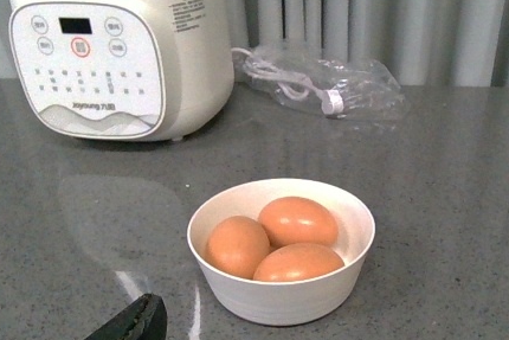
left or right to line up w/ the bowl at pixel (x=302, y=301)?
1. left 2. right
1. left
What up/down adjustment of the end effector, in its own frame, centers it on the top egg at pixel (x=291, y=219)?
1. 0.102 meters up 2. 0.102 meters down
2. 0.102 meters down
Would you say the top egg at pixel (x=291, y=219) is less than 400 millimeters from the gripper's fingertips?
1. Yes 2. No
1. Yes
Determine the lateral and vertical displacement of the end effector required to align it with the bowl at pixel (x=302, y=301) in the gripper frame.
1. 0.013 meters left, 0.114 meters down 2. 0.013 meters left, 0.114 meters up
1. 0.013 meters left, 0.114 meters down
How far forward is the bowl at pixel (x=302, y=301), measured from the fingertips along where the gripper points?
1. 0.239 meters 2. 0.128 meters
2. 0.128 meters
